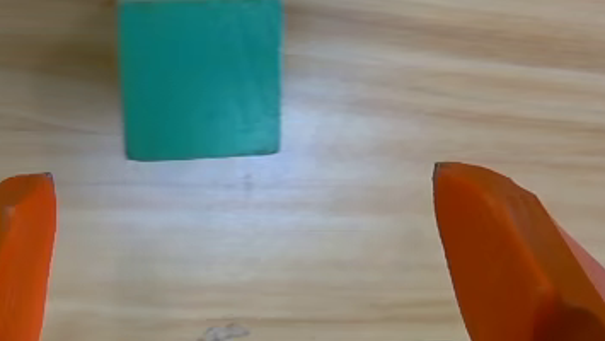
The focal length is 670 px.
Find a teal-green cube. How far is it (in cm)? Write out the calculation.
Position in the image: (200, 72)
Endpoints: (119, 75), (281, 69)
Size in the image = √((281 − 119)² + (75 − 69)²) = 162 px
True size ≈ 3.9 cm
Distance = focal length × true size / size in the image = 670 × 3.9 / 162 = 16.1 cm
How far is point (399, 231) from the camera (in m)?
0.232
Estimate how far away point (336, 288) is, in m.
0.237
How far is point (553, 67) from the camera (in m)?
0.217
